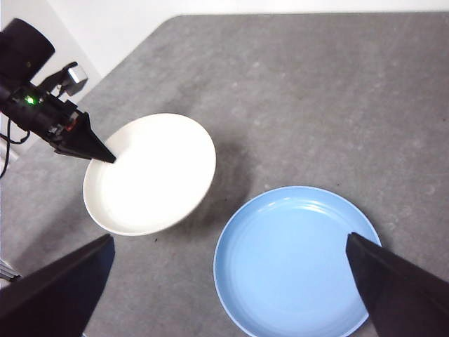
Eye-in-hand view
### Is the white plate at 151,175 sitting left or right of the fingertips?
left

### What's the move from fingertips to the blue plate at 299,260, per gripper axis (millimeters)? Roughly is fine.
right by 85 millimetres, down by 176 millimetres, forward by 219 millimetres

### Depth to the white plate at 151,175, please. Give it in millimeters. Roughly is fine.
468 millimetres

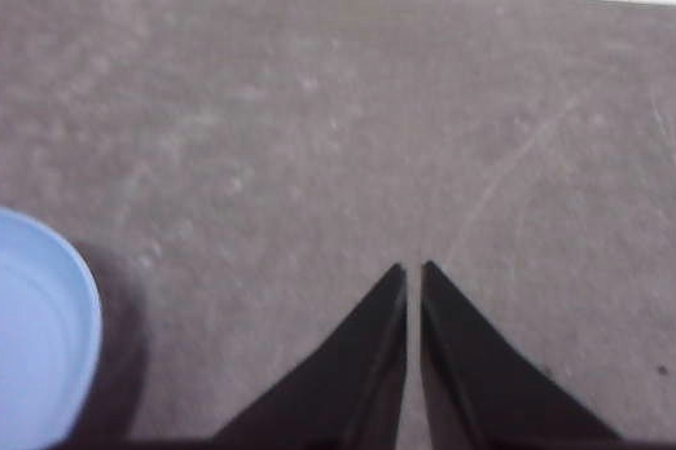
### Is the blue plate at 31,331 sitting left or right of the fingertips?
left

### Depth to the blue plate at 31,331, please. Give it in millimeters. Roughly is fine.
244 millimetres

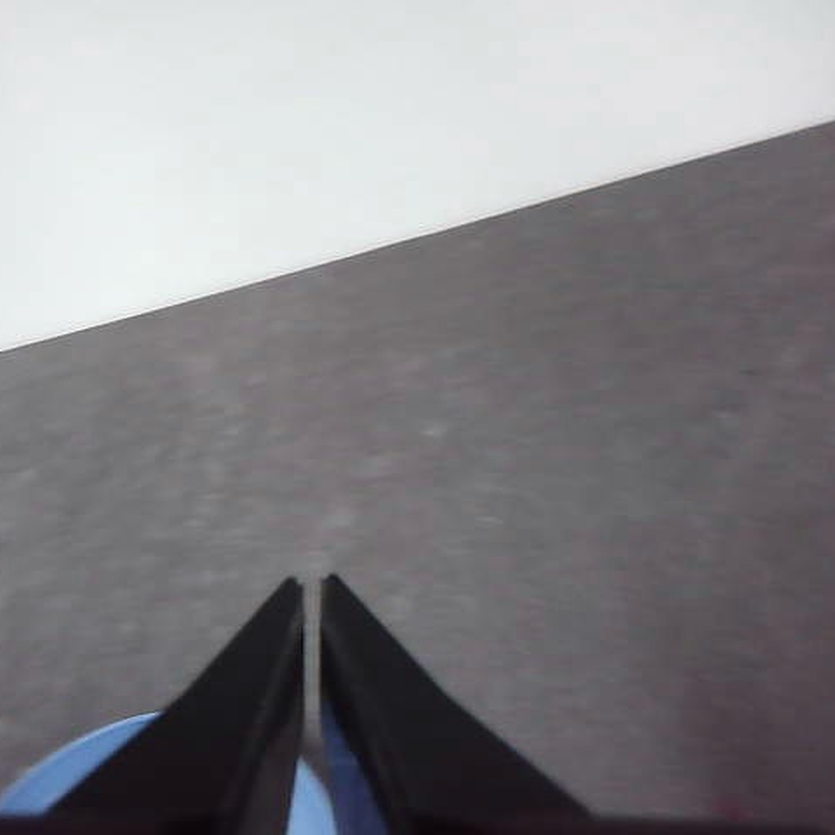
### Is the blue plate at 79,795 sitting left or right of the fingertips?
left

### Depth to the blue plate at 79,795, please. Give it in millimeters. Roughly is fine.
70 millimetres

